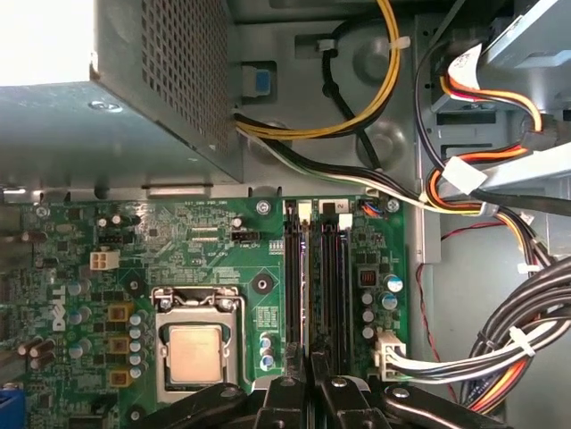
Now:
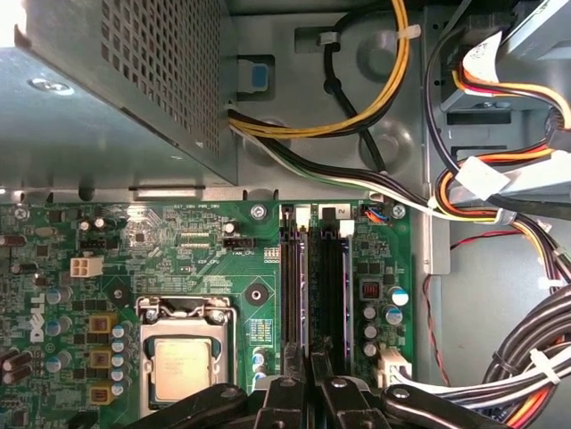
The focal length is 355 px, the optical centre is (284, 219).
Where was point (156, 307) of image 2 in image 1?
[170, 297]
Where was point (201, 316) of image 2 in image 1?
[211, 305]
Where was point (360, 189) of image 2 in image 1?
[357, 185]
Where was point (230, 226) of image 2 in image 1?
[238, 221]
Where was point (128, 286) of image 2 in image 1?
[143, 278]
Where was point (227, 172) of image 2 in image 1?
[234, 170]
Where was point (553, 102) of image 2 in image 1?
[525, 107]
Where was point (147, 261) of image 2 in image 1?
[160, 254]
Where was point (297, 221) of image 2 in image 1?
[299, 215]
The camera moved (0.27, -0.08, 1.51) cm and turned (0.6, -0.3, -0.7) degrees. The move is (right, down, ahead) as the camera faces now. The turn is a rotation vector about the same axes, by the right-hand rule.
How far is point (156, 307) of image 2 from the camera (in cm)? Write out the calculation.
Same point in image 1: (170, 297)
Lens distortion: small
Without the rotation = (170, 297) rotated by (-0.6, 0.3, 0.7) degrees = (171, 299)
Disparity in x = 171 - 156 = 15 px
Pixels from centre = 171 - 284 = -113 px
Depth = (focal length * move right - pixels from centre * move ahead) / disparity = (355 * 0.27 - (-113) * 1.51) / 15 = (95.85 - (-170.63)) / 15 = 266.48 / 15 = 17.8 cm
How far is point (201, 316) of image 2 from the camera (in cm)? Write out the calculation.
Same point in image 1: (211, 305)
Lens distortion: small
Without the rotation = (211, 305) rotated by (-0.6, 0.3, 0.7) degrees = (212, 308)
Disparity in x = 212 - 201 = 11 px
Pixels from centre = 212 - 284 = -72 px
Depth = (focal length * move right - pixels from centre * move ahead) / disparity = (355 * 0.27 - (-72) * 1.51) / 11 = (95.85 - (-108.72)) / 11 = 204.57 / 11 = 18.6 cm
